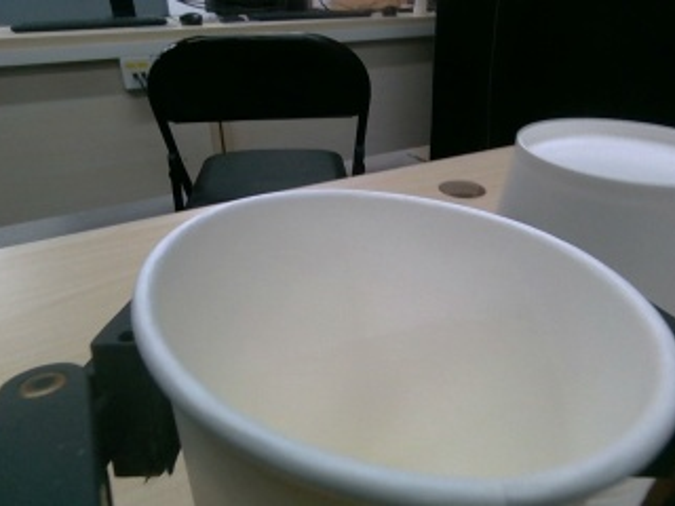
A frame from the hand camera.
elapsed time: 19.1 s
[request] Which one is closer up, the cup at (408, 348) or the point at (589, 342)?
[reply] the point at (589, 342)
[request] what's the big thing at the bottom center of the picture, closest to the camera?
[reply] it's an open white paper cup.
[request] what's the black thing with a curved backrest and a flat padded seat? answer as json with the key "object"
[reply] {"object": "folding chair"}
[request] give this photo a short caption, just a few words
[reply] robot gripper view over a desk
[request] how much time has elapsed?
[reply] 19.1 seconds have elapsed.
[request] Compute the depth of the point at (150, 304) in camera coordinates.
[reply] 0.065 m
